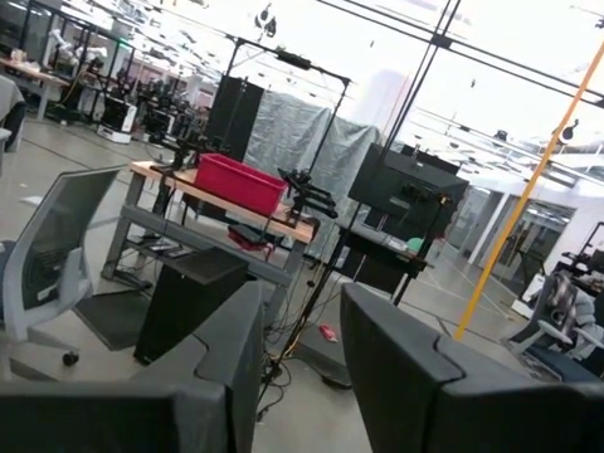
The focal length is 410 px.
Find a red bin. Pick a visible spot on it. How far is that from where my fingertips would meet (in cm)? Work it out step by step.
Where the fingertips would meet: at (298, 297), depth ≈ 10.9 cm
Red bin: at (238, 183), depth ≈ 256.8 cm
Ahead = object depth - fingertip depth = 256.8 - 10.9 = 245.9 cm
Right of the fingertips ≈ -14.3 cm
Down from the fingertips ≈ -30.5 cm
Straight-line distance = sqrt(ahead^2 + right^2 + down^2) = sqrt(245.9^2 + (-14.3)^2 + (-30.5)^2) = 248.2 cm
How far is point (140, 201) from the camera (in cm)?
287.9
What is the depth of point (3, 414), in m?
0.035
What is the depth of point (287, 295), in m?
2.865
